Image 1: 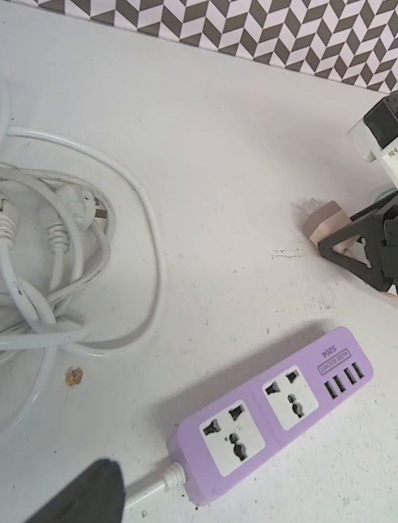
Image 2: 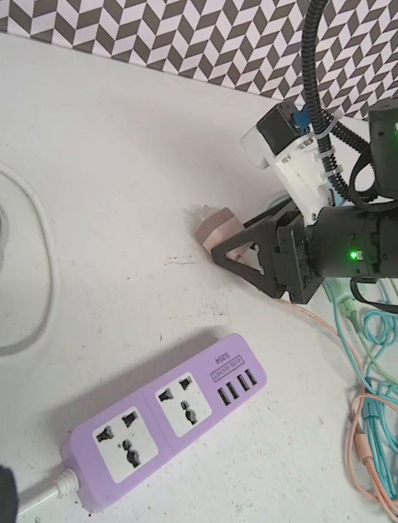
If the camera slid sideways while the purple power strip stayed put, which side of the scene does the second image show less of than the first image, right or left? Left
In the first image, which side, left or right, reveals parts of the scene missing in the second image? Left
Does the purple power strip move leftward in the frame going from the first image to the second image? Yes
